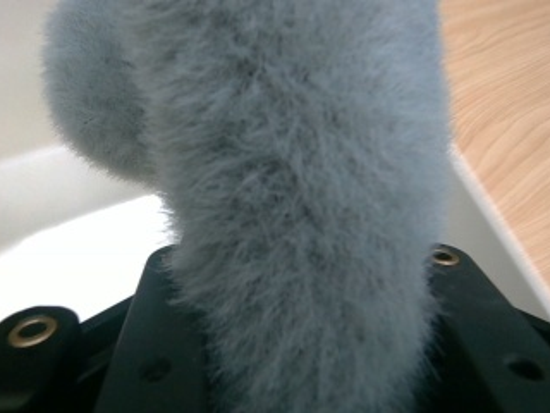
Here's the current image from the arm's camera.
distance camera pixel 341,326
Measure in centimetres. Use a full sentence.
From the viewpoint of this photo, pixel 341,326 is 5.7 centimetres away.
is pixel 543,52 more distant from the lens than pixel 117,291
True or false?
true
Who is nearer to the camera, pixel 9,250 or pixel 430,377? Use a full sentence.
Measured from the camera, the closer of pixel 9,250 and pixel 430,377 is pixel 430,377.
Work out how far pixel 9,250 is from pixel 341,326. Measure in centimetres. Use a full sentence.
The estimated distance from pixel 341,326 to pixel 9,250 is 22.0 centimetres.
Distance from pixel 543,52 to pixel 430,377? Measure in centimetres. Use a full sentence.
In the real scene, pixel 430,377 and pixel 543,52 are separated by 48.7 centimetres, point to point.
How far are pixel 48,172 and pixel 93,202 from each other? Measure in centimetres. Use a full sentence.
The real-world distance between pixel 48,172 and pixel 93,202 is approximately 3.4 centimetres.
